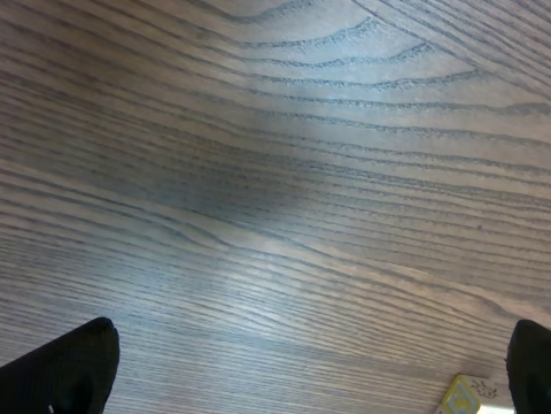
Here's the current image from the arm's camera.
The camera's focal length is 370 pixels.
[request] Which is nearest the camera out of the yellow cube @ 462,396 and point 170,62?
A: point 170,62 B: the yellow cube @ 462,396
[reply] A
[request] Length of the straight line joining point 513,275 and the yellow cube @ 462,396?
A: 10 cm B: 6 cm
[reply] A
[request] Camera-wise, point 251,366 or point 366,182, which is closer?
A: point 366,182 B: point 251,366
[reply] A
